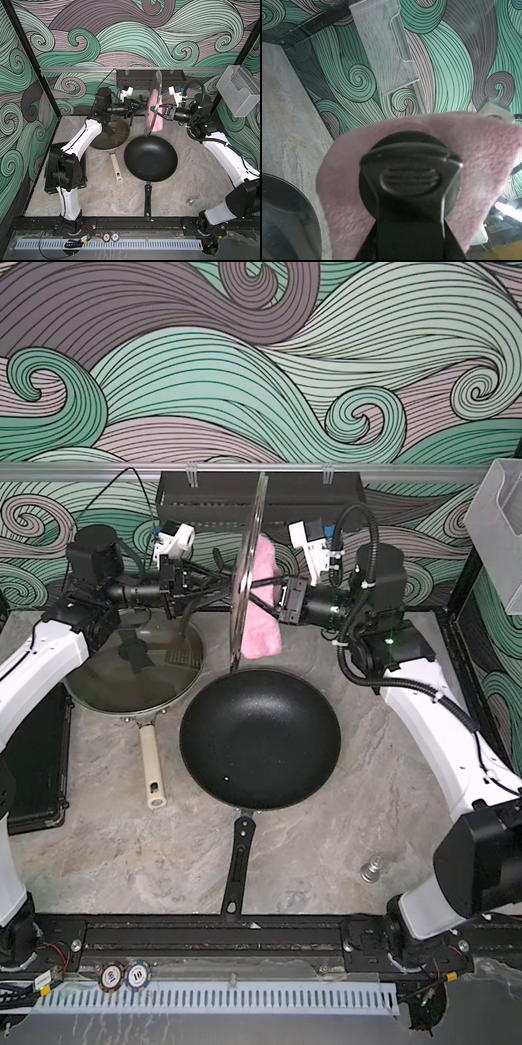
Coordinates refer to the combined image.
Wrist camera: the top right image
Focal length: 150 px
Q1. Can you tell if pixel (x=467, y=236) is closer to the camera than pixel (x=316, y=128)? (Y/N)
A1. Y.

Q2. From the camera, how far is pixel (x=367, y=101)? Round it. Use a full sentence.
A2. The distance between the lens and pixel (x=367, y=101) is 28 inches.

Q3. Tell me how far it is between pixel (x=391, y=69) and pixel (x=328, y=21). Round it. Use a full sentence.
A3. As the crow flies, pixel (x=391, y=69) to pixel (x=328, y=21) is 11 inches.

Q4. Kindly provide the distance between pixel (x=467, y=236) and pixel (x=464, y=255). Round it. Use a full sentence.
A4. The 3D distance between pixel (x=467, y=236) and pixel (x=464, y=255) comes to 2 inches.

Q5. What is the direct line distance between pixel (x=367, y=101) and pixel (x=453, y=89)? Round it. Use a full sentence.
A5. The vector from pixel (x=367, y=101) to pixel (x=453, y=89) has a length of 15 inches.

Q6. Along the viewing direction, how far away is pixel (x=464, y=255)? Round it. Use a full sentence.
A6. Along the camera's viewing axis, pixel (x=464, y=255) is 2 inches out.

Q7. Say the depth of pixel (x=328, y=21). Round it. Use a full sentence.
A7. The scene depth at pixel (x=328, y=21) is 24 inches.

